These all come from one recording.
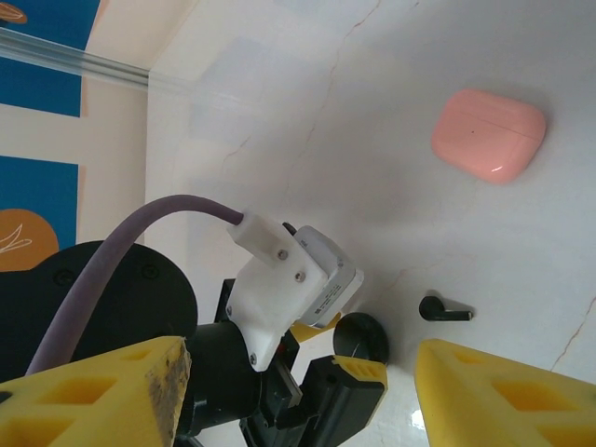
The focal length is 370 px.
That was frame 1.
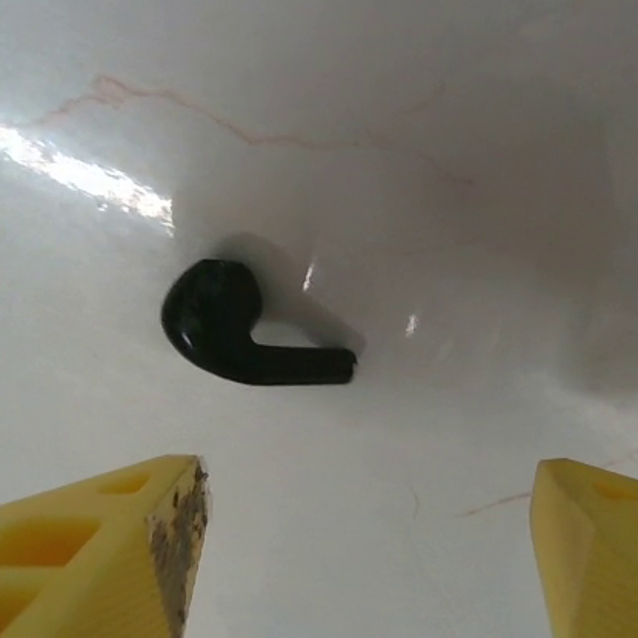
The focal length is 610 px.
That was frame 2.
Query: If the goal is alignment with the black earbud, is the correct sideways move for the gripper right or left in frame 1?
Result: right
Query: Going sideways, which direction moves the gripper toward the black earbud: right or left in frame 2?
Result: left
